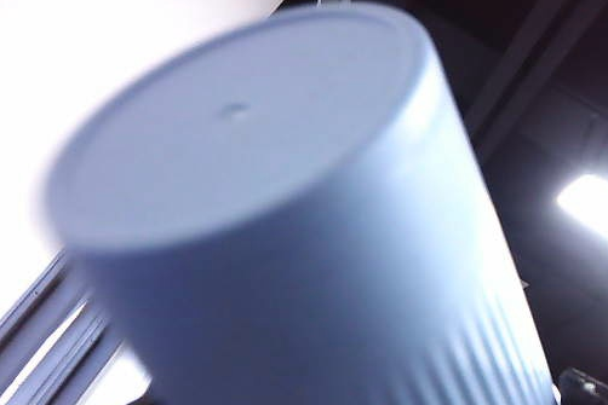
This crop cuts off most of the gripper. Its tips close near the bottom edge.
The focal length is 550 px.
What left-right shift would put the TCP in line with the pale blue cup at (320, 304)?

Left by 0.3 inches

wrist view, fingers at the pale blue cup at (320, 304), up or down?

Up

